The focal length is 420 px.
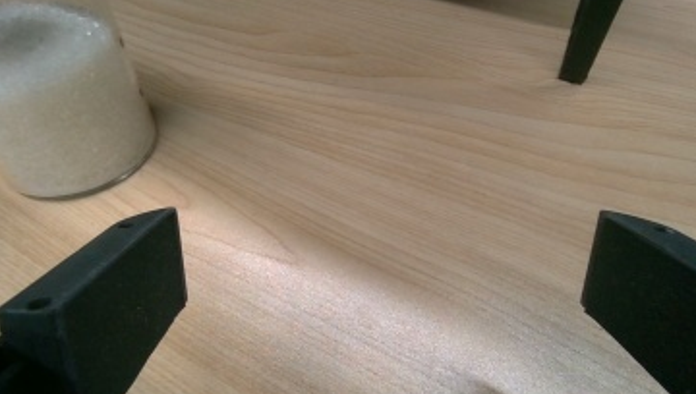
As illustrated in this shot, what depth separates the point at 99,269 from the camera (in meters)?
0.06

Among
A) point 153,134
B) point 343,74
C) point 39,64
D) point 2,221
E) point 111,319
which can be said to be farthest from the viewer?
point 343,74

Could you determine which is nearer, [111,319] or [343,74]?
[111,319]

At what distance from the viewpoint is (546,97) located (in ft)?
0.85

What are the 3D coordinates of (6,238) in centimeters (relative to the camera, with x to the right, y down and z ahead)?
(-14.8, 1.8, 18.0)

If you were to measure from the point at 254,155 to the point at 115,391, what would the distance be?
163 mm

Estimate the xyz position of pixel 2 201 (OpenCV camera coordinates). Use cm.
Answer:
(-16.0, 0.2, 19.3)

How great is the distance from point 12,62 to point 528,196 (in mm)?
222

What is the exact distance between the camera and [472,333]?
0.521ft

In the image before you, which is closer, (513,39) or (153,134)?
(153,134)

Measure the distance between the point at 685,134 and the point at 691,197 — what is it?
55 mm

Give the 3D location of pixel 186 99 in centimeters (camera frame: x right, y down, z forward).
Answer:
(-9.7, -5.9, 25.2)

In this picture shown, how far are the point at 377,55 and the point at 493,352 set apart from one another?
209 millimetres

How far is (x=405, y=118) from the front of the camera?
24.4cm

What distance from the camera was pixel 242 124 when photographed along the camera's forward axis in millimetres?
237

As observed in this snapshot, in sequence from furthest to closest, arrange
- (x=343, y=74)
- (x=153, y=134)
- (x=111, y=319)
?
1. (x=343, y=74)
2. (x=153, y=134)
3. (x=111, y=319)

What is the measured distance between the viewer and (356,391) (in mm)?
144

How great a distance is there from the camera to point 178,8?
1.087 ft

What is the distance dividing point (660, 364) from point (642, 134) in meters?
0.21

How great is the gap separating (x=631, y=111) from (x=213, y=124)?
9.78 inches

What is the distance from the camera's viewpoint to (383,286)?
0.560 feet

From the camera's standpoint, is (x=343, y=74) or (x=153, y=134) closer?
(x=153, y=134)

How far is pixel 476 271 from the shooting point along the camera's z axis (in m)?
0.18
